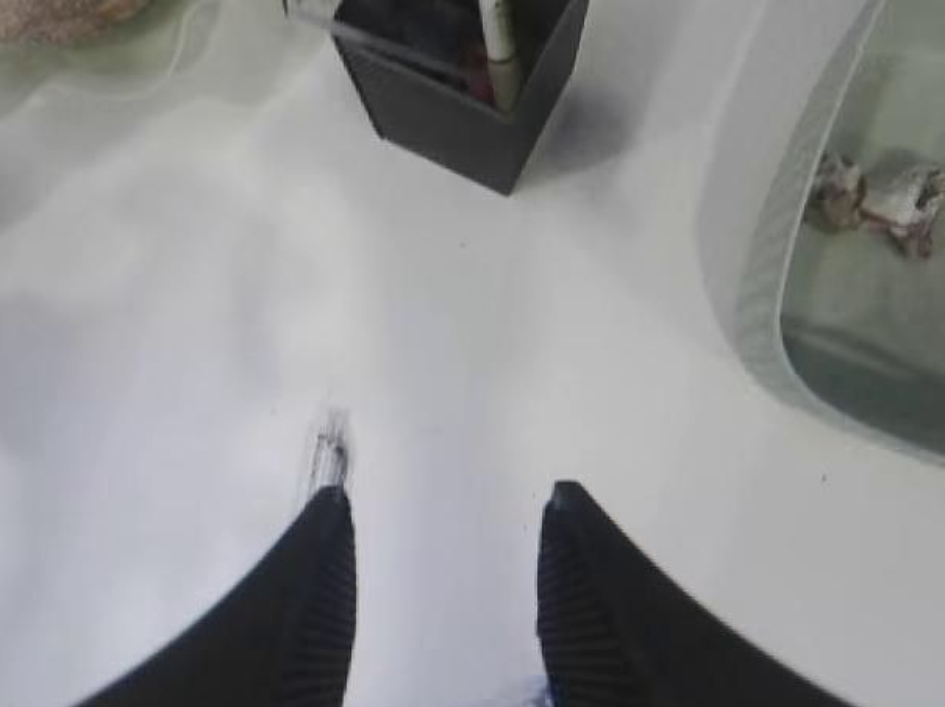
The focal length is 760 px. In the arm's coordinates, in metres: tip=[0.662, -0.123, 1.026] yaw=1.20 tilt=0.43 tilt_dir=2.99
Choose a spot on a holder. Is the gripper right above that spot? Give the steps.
Holder: pixel (450, 92)
Spot straight below the gripper: (480, 394)
Error right in the picture ≈ -0.008 m
Error up in the picture ≈ 0.111 m
Picture right, in the arm's axes = (cos(yaw), sin(yaw)) = (cos(1.20), sin(1.20)) = (0.362, 0.932)
Picture up, in the arm's axes = (-sin(yaw), cos(yaw)) = (-0.932, 0.362)
Move = error right × picture right + error up × picture up = -0.008 × (0.362, 0.932) + 0.111 × (-0.932, 0.362) = (-0.106, 0.033) m
New position = tip + move = (0.662, -0.123) + (-0.106, 0.033) = (0.556, -0.090) m
Distance to move = √((-0.106)² + 0.033²) = 0.111 m
Lined up (within 0.02 m)? 0.111 ≥ 0.02, so no
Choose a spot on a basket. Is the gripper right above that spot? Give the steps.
Basket: pixel (758, 298)
Spot straight below the gripper: (480, 394)
Error right in the picture ≈ 0.104 m
Error up in the picture ≈ 0.041 m
Picture right, in the arm's axes = (cos(yaw), sin(yaw)) = (cos(1.20), sin(1.20)) = (0.362, 0.932)
Picture up, in the arm's axes = (-sin(yaw), cos(yaw)) = (-0.932, 0.362)
Move = error right × picture right + error up × picture up = 0.104 × (0.362, 0.932) + 0.041 × (-0.932, 0.362) = (-0.001, 0.112) m
New position = tip + move = (0.662, -0.123) + (-0.001, 0.112) = (0.661, -0.011) m
Distance to move = √((-0.001)² + 0.112²) = 0.112 m
Lined up (within 0.02 m)? 0.112 ≥ 0.02, so no
